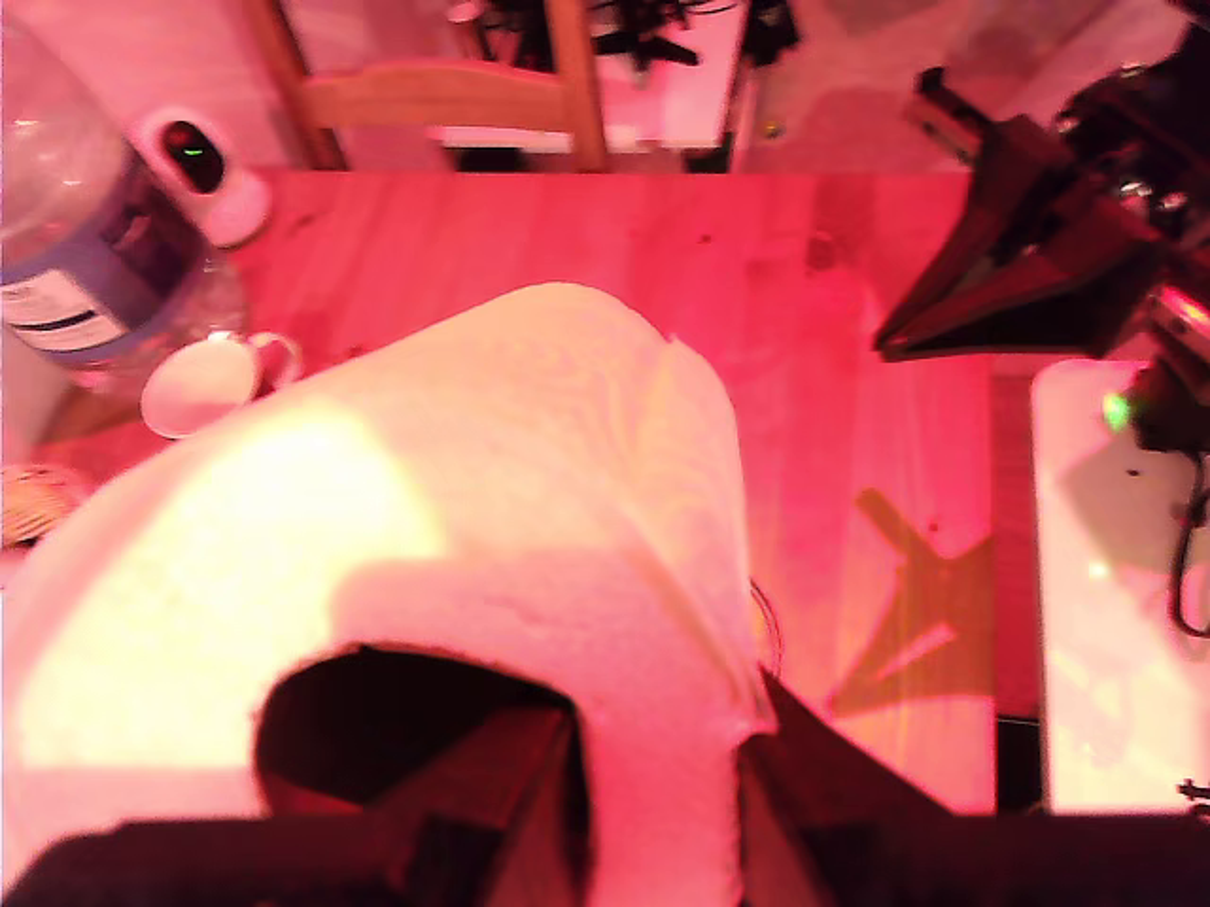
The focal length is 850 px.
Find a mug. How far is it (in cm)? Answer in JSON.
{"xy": [212, 376], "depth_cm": 61.9}
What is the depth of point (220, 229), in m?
0.76
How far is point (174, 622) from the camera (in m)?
0.09
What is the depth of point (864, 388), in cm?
60.2
